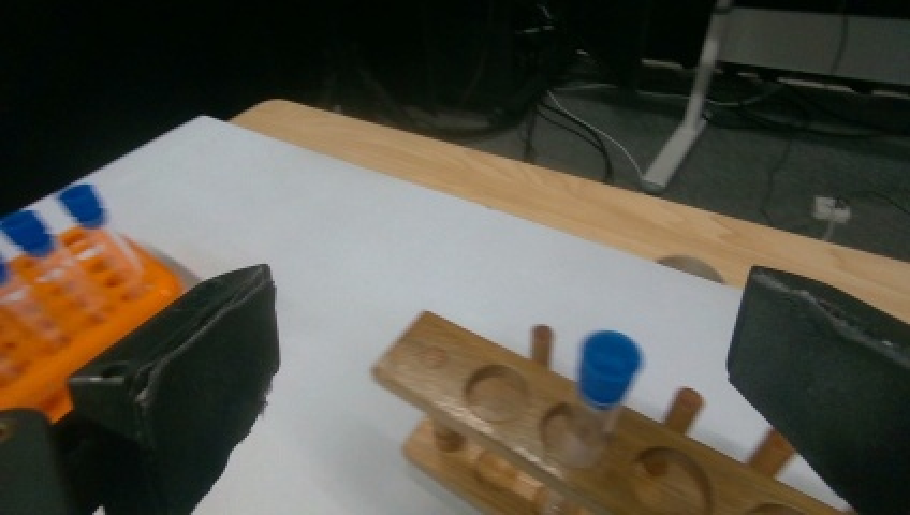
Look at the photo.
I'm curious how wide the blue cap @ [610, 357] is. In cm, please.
1.4 centimeters, roughly.
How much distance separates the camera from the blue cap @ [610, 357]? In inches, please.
Roughly 4.9 inches.
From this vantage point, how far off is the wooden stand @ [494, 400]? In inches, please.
Maybe 6.5 inches.
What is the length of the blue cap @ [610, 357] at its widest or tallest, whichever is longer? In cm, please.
2.1 centimeters or so.
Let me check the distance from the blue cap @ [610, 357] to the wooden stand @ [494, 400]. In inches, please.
~2.1 inches
